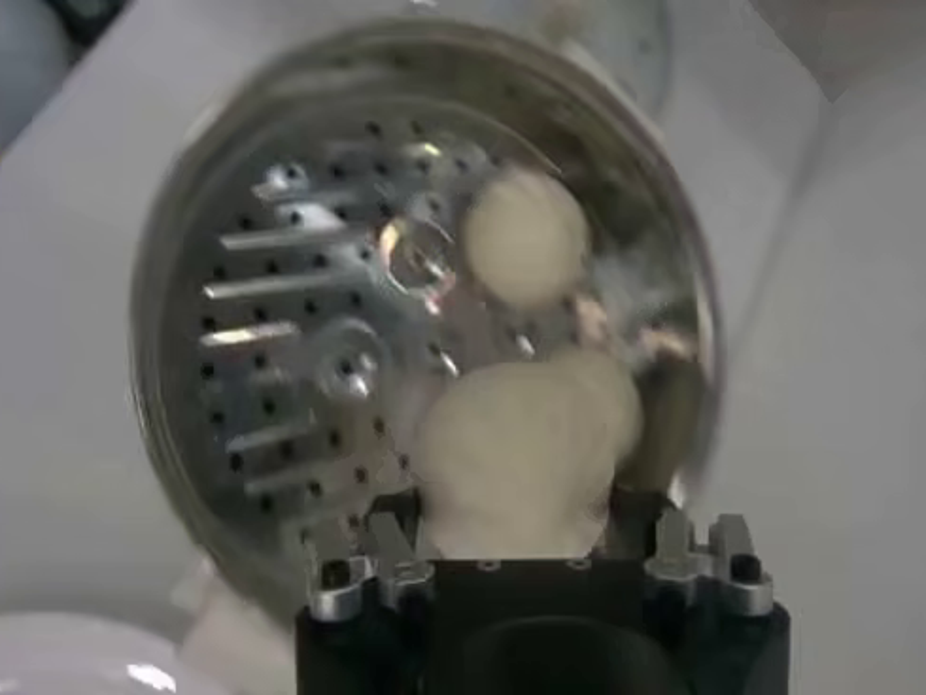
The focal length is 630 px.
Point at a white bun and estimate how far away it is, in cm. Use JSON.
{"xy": [524, 231], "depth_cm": 33.5}
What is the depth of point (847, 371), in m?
0.53
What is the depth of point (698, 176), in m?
0.64
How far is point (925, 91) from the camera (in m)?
0.62
